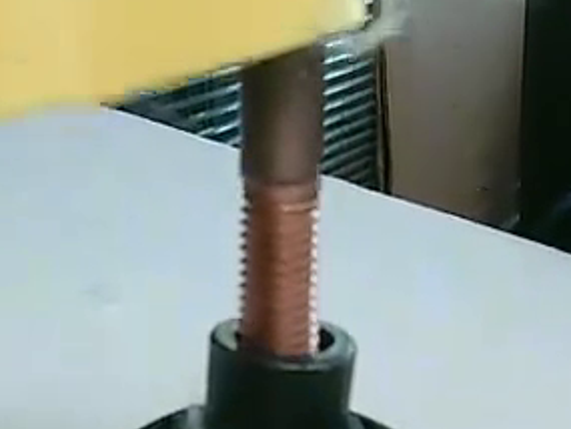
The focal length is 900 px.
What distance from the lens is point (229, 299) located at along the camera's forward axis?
1.340 ft

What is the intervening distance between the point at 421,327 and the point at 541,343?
5.2 cm

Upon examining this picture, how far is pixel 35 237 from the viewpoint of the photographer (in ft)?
1.501

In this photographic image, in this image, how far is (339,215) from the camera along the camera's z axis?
488 mm

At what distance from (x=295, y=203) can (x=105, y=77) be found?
45 mm

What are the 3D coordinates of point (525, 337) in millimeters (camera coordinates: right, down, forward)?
(105, 54, 389)

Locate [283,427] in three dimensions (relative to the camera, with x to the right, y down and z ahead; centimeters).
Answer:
(0.0, 2.9, 11.9)

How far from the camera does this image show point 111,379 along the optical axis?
1.161ft

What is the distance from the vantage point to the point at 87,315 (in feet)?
1.294

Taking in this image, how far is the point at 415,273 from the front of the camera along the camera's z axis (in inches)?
17.11

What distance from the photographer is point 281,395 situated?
0.388 feet

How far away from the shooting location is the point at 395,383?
35.7cm

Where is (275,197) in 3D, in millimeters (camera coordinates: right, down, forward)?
(-1, -2, 120)

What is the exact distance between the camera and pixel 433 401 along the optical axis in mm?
347

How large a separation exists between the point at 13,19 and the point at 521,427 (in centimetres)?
30.0

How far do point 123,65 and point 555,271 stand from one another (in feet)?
1.283

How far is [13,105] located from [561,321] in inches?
14.34
